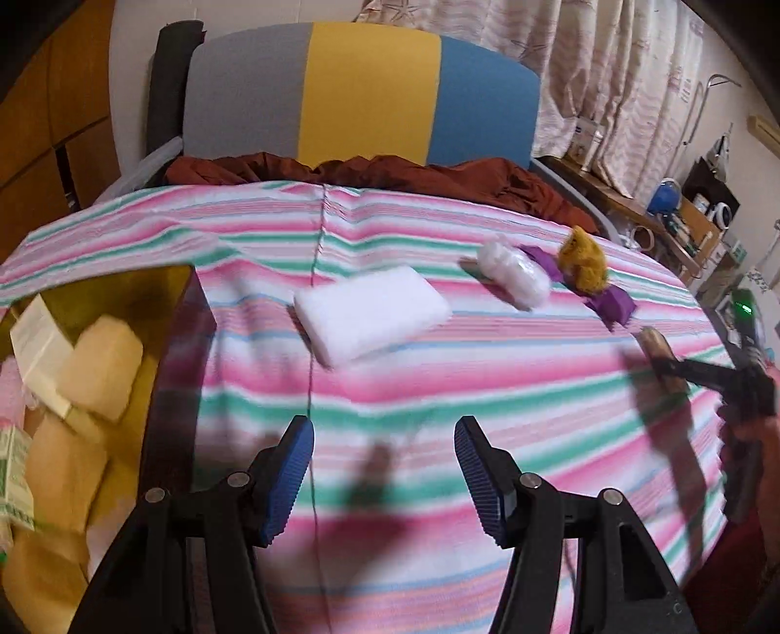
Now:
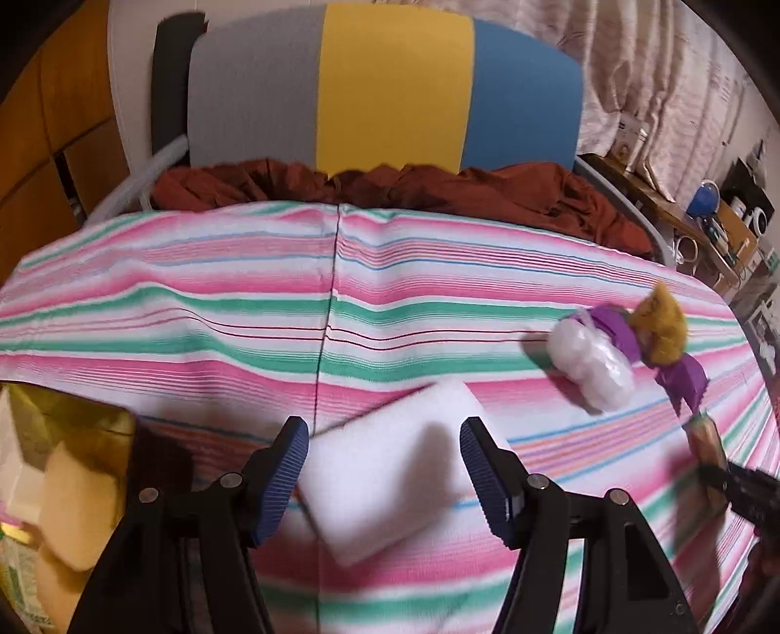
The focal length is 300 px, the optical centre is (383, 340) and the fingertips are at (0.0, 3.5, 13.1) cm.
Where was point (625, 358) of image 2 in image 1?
[544, 271]
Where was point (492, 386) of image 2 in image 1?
[434, 282]
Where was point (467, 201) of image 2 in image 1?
[423, 182]
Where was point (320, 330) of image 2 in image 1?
[313, 249]
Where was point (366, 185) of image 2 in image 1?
[345, 170]
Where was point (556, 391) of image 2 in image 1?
[487, 291]
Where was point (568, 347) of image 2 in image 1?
[491, 257]
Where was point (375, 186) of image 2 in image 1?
[351, 170]
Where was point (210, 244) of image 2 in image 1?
[225, 206]
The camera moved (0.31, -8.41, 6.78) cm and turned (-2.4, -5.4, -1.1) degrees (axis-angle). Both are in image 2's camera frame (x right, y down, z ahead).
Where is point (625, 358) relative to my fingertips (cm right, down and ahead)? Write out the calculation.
Same point in image 1: (544, 271)
Lens distortion: too large to triangulate
Depth ≈ 15.2 cm
Right of the camera ≈ 16.2 cm
Down from the camera ≈ 1.2 cm
From the fingertips = (right, down, depth) - fingertips = (16.2, 1.2, 15.2) - (0.0, 3.5, 13.1) = (16.2, -2.3, 2.1) cm
Would closing now pinch that exact spot? no
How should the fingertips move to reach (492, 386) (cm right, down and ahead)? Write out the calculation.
Same point in image 1: (434, 282)
Lens distortion: small
With the camera's turn undone = (434, 282) rotated by (2.4, 5.4, 1.1) degrees = (466, 269)
Shift in y = 269 - 386 = -117 px
Pixels from centre = 269 - 340 = -71 px
Depth = (focal length × move down - pixels from centre × move ahead) / shift = (300 × (-8.41) - (-71) × 6.78) / (-117) = (-2523 - (-481.38)) / (-117) = -2041.62 / (-117) = 17.4 cm
Right of the camera ≈ 6.7 cm
Down from the camera ≈ 2.8 cm
From the fingertips = (right, down, depth) - fingertips = (6.7, 2.8, 17.4) - (0.0, 3.5, 13.1) = (6.7, -0.7, 4.3) cm
Would closing now pinch that exact spot? no
